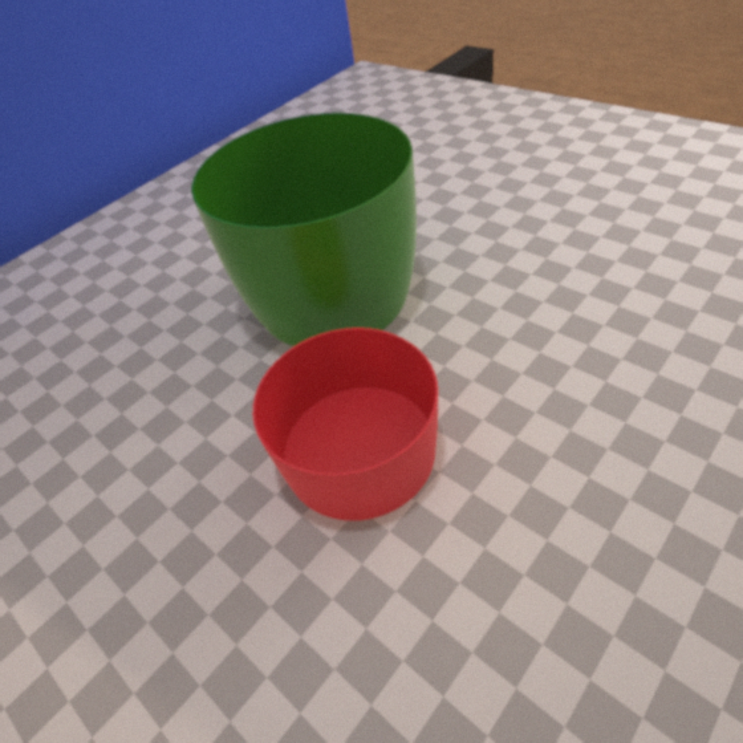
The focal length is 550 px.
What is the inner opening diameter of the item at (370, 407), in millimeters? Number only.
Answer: 110
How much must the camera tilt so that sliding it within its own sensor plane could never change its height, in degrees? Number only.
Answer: 42
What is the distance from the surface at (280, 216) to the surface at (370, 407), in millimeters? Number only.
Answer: 216
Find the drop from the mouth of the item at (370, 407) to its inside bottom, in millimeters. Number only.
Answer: 56
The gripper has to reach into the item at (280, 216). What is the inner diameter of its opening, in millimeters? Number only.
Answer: 159
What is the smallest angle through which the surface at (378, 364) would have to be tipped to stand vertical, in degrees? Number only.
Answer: 4
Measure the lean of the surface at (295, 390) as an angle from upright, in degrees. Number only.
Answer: 4
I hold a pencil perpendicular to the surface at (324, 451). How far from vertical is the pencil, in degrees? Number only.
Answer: 0
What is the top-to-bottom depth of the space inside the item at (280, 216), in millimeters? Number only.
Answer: 119
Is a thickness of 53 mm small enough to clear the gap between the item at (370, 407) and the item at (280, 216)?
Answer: No
